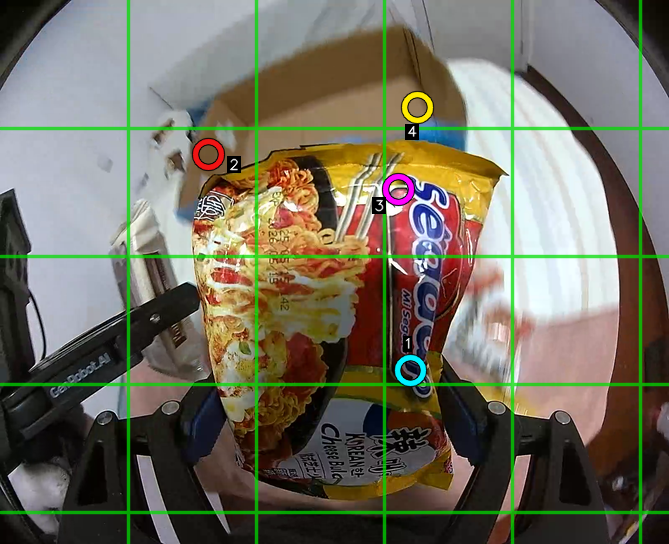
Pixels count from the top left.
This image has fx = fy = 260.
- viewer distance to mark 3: 7 centimetres.
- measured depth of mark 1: 8 centimetres.
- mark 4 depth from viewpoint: 25 centimetres.
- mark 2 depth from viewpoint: 30 centimetres.
